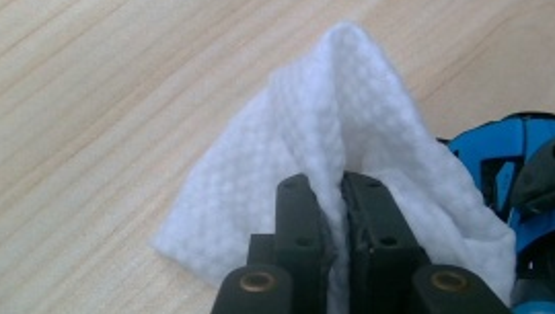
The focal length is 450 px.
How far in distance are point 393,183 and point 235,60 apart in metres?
0.064

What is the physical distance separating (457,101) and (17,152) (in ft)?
0.401

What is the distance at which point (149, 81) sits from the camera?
12.8 cm

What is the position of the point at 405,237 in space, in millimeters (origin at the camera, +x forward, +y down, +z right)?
(71, 13, 21)

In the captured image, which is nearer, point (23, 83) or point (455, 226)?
point (455, 226)

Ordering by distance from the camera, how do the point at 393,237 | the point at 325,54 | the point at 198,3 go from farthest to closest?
the point at 198,3, the point at 325,54, the point at 393,237

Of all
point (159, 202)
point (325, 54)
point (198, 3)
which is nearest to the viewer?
point (325, 54)

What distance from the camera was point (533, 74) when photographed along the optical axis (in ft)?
0.422

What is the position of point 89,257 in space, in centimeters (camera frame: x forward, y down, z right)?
(11.1, 2.5, -4.7)

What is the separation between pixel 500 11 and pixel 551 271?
0.084 m

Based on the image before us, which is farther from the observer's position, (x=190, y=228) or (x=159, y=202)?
(x=159, y=202)

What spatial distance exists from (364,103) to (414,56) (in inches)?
1.90

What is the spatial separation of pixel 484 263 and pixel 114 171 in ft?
0.301

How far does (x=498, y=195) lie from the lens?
0.086 meters

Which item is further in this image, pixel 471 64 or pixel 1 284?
pixel 471 64

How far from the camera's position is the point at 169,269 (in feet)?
0.360

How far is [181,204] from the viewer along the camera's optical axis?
0.099 metres

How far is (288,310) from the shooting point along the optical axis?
0.061 meters

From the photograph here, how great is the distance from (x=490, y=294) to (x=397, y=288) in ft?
0.046

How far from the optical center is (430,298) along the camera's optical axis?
6.2 centimetres

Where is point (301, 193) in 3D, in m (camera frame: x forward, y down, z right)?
(0.087, 0.007, 0.005)

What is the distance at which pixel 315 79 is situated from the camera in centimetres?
9.3

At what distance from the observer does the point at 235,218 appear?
9.5 cm
